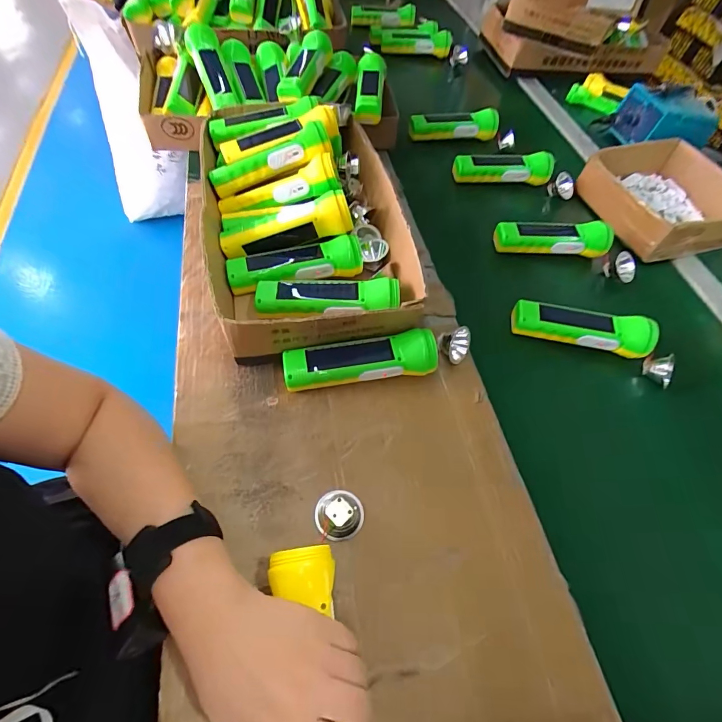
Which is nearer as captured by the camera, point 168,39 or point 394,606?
point 394,606

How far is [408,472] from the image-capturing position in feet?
1.267

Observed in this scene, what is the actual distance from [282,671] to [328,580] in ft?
0.204

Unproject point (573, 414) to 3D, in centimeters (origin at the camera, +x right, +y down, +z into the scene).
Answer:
(47.3, 12.0, 86.7)

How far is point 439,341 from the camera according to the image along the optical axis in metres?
0.462

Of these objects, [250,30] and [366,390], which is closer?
[366,390]

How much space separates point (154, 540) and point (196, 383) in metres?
0.168

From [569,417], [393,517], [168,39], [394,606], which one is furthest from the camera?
[569,417]

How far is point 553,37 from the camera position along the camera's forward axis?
828 millimetres

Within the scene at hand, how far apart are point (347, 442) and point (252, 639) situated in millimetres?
181

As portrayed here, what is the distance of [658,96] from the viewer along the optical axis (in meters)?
0.723

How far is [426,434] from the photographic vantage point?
1.336ft

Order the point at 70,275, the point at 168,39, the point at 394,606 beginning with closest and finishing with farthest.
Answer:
the point at 394,606, the point at 168,39, the point at 70,275

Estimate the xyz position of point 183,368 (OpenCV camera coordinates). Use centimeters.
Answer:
(-19.6, 0.8, 42.7)

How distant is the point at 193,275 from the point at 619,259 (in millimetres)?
598

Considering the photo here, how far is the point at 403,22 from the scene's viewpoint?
983 millimetres

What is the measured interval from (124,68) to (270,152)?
1.063 m

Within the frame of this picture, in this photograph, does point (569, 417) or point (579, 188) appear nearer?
point (579, 188)

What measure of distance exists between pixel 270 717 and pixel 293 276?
39.7cm

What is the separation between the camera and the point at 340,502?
34.5 centimetres

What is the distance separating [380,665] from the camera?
30.5 centimetres

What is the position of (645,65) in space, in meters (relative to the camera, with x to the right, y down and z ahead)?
(0.709, -0.737, 0.969)

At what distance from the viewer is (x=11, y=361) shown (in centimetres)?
25.9
